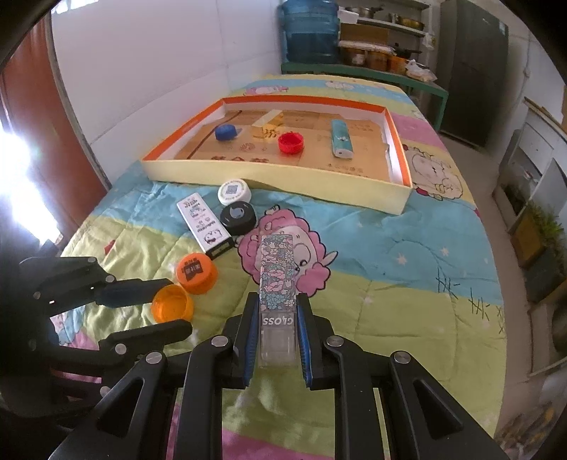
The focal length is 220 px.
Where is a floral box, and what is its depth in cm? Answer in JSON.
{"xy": [277, 280], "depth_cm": 11.9}
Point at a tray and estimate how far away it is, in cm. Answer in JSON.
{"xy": [276, 173], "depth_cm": 18.7}
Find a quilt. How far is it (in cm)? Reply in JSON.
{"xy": [390, 283], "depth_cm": 14.2}
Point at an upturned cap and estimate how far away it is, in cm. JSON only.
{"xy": [173, 304], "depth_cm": 13.4}
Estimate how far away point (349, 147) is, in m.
0.228
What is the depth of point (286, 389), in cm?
10.7
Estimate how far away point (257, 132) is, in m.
0.265
